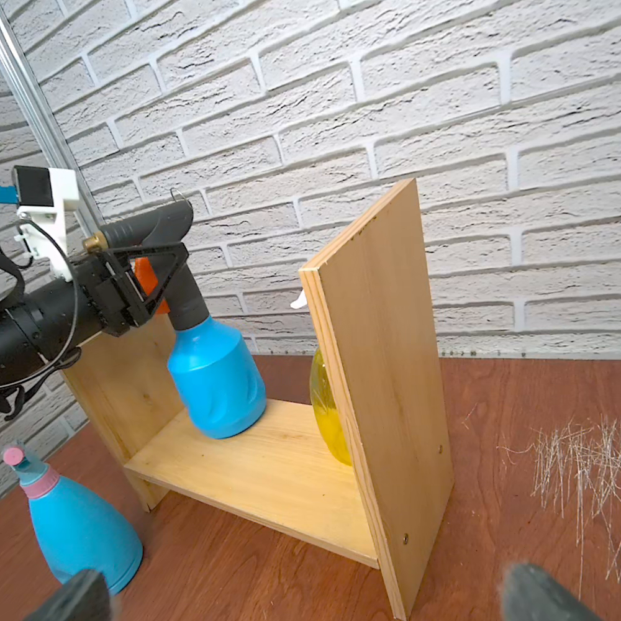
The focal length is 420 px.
Query: If you guide a person sharing the camera's view toward the slim light-blue spray bottle at (79, 530) by clock directions, with 12 straight ahead, is it closer to 9 o'clock or 3 o'clock? Return JSON.
Result: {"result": "9 o'clock"}
Query: Would pulling the slim light-blue spray bottle at (79, 530) toward the blue pressure sprayer at (215, 388) mean dragging it to the right in the image? Return JSON.
Result: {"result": "yes"}
Query: Would the blue pressure sprayer at (215, 388) have a smaller row number than the slim light-blue spray bottle at (79, 530) in an image array where row 0 is the top? Return JSON.
Result: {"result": "yes"}
Query: Would taping a card over the left half of the image leave the blue pressure sprayer at (215, 388) mostly uncovered? Return JSON.
Result: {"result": "no"}
